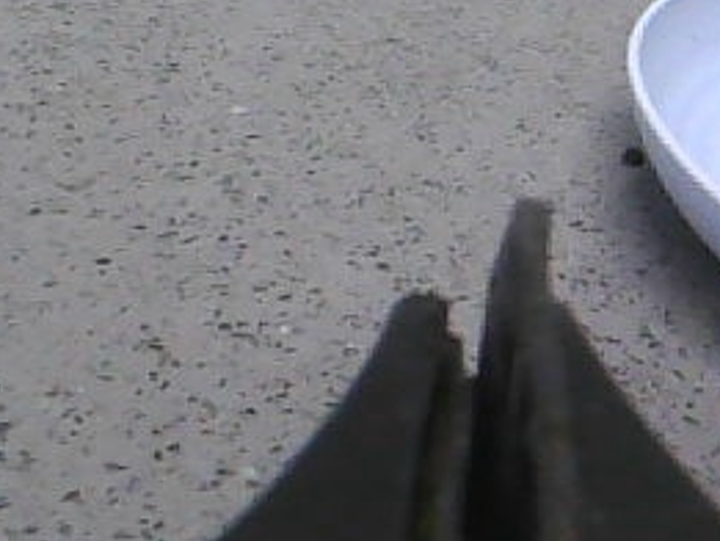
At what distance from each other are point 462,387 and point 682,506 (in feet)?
0.122

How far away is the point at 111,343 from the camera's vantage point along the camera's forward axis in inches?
9.74

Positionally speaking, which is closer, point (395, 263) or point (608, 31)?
point (395, 263)

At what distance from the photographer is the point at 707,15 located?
35.5cm

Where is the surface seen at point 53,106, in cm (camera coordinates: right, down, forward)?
(-7.0, -3.8, 31.7)

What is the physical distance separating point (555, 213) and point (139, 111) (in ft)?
0.327

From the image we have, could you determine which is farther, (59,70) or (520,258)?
(59,70)

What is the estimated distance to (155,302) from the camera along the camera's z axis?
0.259 m

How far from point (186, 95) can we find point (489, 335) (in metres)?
0.215

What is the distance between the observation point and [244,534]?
3.25 inches

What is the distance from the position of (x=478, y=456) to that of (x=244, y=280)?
154mm

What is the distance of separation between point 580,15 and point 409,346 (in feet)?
1.035

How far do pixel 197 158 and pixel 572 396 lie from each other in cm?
21.4

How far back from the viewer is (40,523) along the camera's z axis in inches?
8.31

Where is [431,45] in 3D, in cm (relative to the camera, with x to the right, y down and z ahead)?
(2.0, -6.2, 37.4)

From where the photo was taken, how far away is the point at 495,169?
0.318 m

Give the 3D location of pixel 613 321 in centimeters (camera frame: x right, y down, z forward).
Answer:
(5.1, 1.0, 27.2)

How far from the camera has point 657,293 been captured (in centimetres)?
28.2

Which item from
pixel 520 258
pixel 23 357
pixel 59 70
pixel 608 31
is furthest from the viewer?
pixel 608 31

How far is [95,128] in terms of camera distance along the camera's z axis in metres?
0.311

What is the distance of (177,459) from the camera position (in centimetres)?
22.5

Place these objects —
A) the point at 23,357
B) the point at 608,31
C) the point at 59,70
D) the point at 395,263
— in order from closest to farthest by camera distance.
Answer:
the point at 23,357 < the point at 395,263 < the point at 59,70 < the point at 608,31
